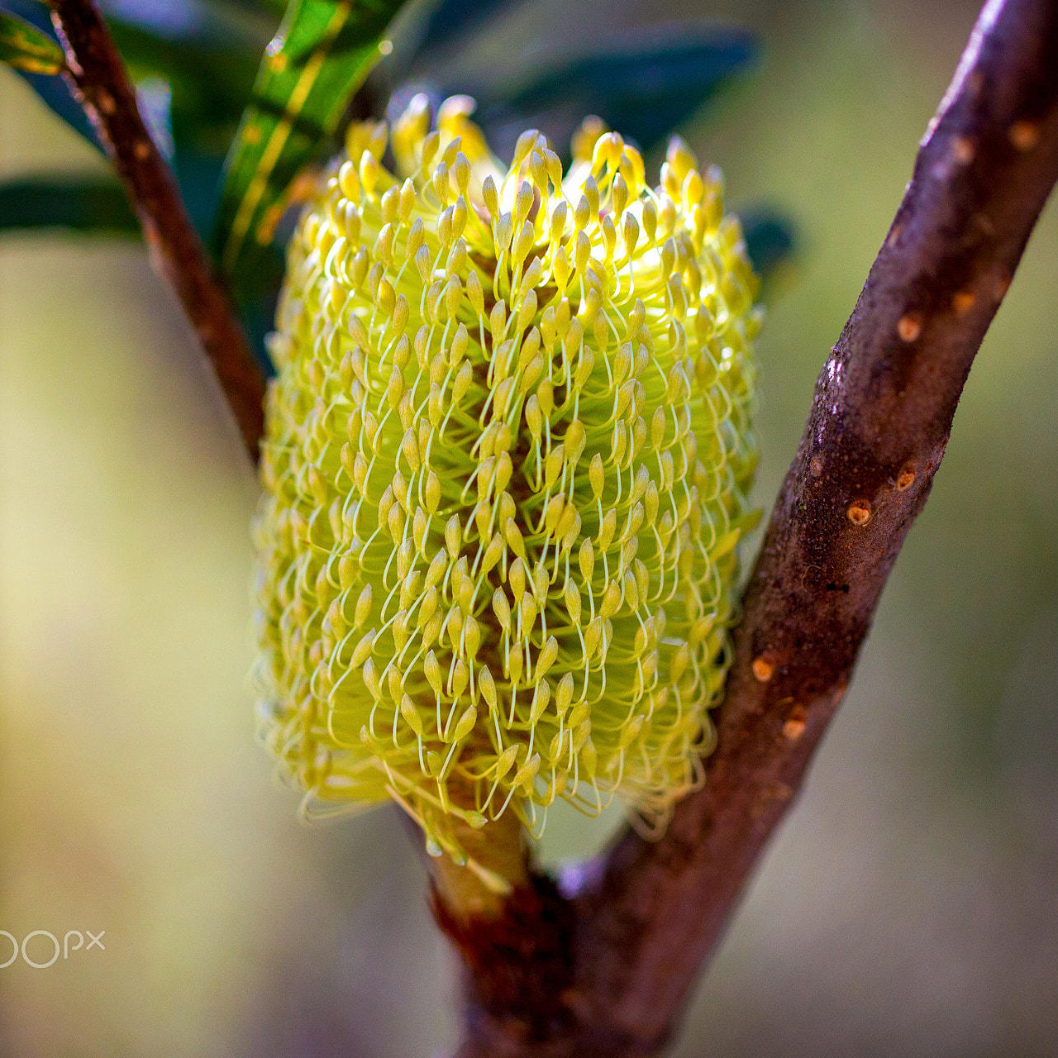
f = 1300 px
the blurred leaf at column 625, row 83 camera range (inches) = 8.3
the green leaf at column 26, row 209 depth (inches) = 7.8
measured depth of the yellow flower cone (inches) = 5.4
